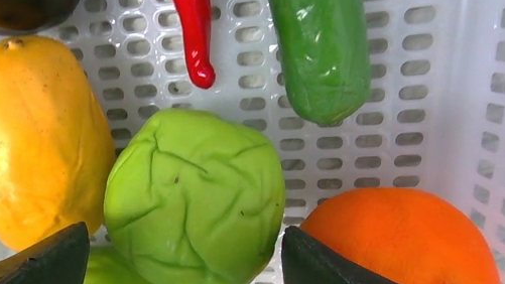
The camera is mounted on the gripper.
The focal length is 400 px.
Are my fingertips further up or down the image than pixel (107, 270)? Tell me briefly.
In the image, the fingertips appear further up.
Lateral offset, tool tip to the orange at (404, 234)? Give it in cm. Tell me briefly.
Should be 7.4 cm right.
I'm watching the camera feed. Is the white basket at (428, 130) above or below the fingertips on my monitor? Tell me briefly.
The white basket at (428, 130) appears above the fingertips in the frame.
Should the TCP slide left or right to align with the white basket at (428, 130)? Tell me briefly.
From what I can see, right.
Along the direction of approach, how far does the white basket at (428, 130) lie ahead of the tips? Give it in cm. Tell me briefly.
3.9 cm more.
